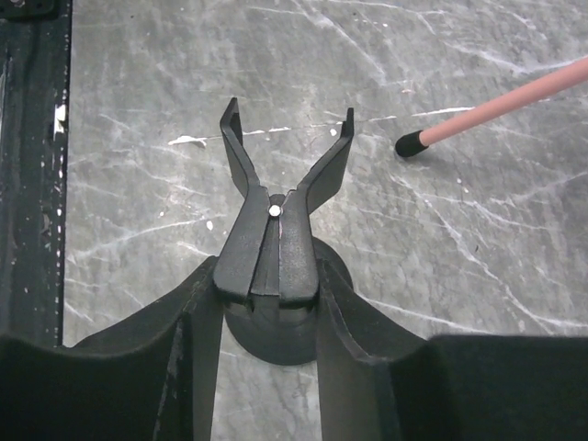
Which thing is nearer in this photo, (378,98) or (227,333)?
(227,333)

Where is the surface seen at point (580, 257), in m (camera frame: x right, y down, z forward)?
(0.244, 0.032, 0.343)

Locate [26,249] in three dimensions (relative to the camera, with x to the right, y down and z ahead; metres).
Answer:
(-0.243, 0.026, 0.353)

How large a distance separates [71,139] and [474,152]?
0.381 m

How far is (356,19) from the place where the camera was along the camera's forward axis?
0.401m

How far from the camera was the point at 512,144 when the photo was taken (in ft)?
1.205

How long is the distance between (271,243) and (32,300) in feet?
1.032

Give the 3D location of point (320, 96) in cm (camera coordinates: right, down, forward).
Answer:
(2.5, -11.9, 38.3)

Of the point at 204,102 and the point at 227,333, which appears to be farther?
the point at 204,102

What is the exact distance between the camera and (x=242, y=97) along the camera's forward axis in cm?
38.4

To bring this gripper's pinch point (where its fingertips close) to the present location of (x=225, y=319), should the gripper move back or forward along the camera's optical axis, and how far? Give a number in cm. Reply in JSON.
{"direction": "forward", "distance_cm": 18.5}

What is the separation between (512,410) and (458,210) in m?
0.350

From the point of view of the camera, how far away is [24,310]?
341 mm

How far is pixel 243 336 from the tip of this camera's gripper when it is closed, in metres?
0.195

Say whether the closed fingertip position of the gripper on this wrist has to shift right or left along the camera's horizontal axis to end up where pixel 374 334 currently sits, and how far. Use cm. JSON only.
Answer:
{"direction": "right", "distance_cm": 2.5}

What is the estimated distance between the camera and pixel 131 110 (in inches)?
15.11

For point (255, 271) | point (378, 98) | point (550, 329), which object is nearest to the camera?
point (255, 271)

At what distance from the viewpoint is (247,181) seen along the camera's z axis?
147mm

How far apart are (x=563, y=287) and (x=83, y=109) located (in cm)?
46.8

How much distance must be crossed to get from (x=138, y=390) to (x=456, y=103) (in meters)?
0.388

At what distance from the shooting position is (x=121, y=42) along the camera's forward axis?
40.2cm

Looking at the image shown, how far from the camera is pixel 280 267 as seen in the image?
0.123 m

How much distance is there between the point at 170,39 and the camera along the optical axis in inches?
15.80

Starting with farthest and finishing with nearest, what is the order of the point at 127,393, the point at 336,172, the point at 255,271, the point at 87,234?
the point at 87,234, the point at 336,172, the point at 255,271, the point at 127,393

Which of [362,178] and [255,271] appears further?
[362,178]

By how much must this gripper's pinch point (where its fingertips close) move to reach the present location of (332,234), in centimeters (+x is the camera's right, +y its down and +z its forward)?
(4.3, -0.6, 20.3)

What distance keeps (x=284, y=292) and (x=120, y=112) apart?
1.108ft
